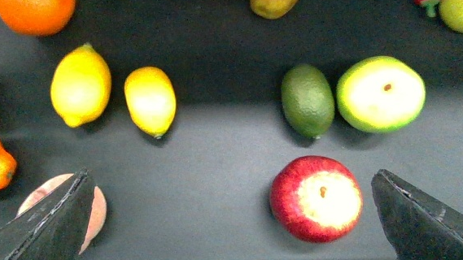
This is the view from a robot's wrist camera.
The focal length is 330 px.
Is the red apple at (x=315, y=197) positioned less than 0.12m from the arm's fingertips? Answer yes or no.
No.
